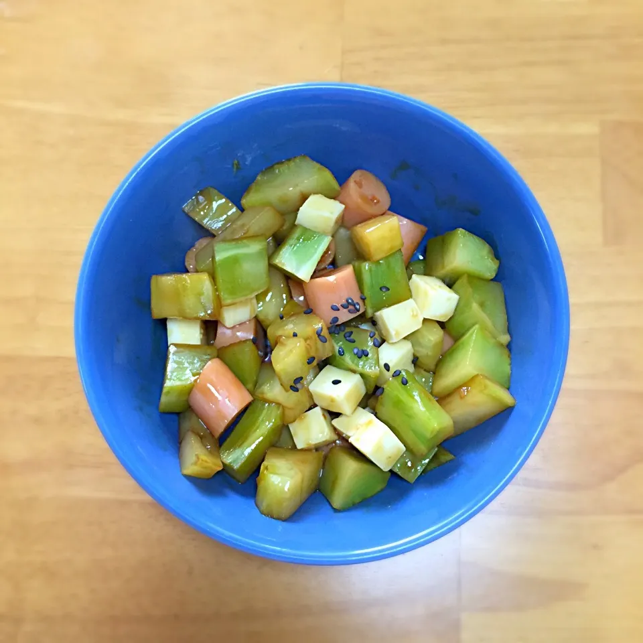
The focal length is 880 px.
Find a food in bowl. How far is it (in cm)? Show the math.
Position in the image: (327, 340)
Edges: (153, 316), (510, 356)
Apparent span = sqrt((510 - 153)**2 + (356 - 316)**2) = 359 px
True span ~ 11.8 cm
Depth = focal length * true span / apparent span = 880 * 11.8 / 359 = 28.9 cm
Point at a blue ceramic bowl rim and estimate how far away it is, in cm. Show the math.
Position in the image: (278, 551)
Edges: (114, 451), (536, 203)
Apparent span = sqrt((536 - 114)**2 + (451 - 203)**2) = 489 px
True span ~ 14.9 cm
Depth = focal length * true span / apparent span = 880 * 14.9 / 489 = 26.8 cm
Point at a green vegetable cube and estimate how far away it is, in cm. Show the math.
Position in the image: (413, 414)
Edges: (387, 382), (437, 445)
Apparent span = sqrt((437 - 387)**2 + (445 - 382)**2) = 80 px
True span ~ 2.6 cm
Depth = focal length * true span / apparent span = 880 * 2.6 / 80 = 28.6 cm
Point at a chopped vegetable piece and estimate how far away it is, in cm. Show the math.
Position in the image: (290, 185)
Edges: (241, 197), (333, 176)
Apparent span = sqrt((333 - 241)**2 + (197 - 176)**2) = 94 px
True span ~ 3.2 cm
Depth = focal length * true span / apparent span = 880 * 3.2 / 94 = 30.0 cm
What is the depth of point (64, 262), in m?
0.31
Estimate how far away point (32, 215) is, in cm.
31.5
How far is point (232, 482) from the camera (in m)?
0.29
